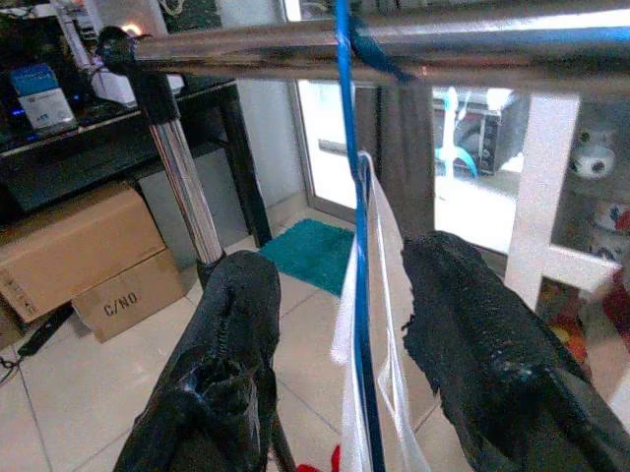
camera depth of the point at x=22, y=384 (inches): 45.4
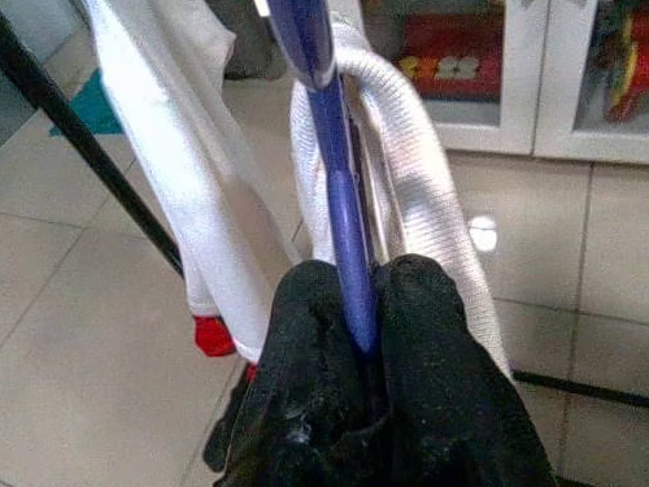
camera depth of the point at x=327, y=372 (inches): 2.6
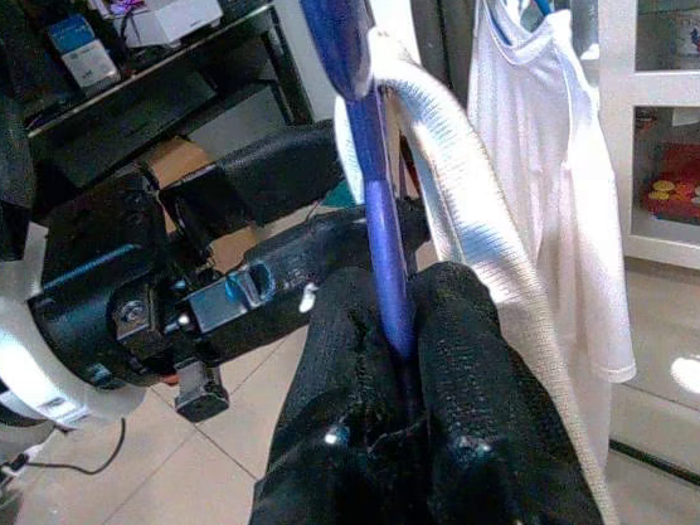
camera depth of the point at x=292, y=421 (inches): 2.5
